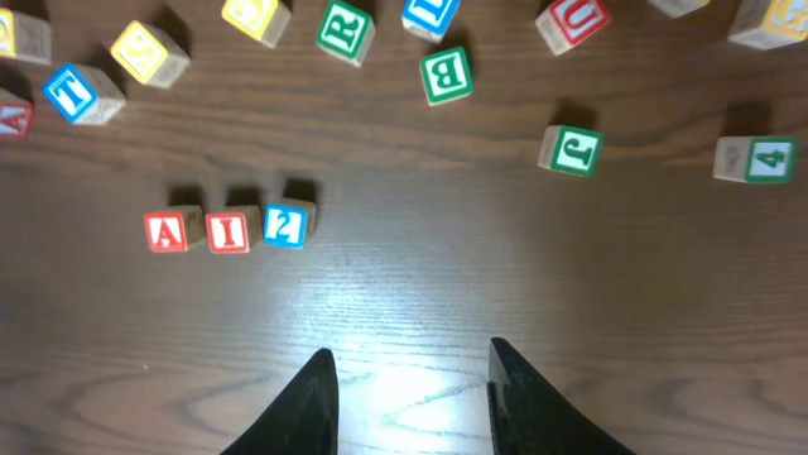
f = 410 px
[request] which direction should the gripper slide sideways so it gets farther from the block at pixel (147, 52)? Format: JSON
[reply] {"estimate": "right"}
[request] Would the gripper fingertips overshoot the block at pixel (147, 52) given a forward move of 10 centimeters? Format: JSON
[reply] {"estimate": false}
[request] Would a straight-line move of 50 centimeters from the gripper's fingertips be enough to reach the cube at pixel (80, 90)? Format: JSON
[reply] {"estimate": true}
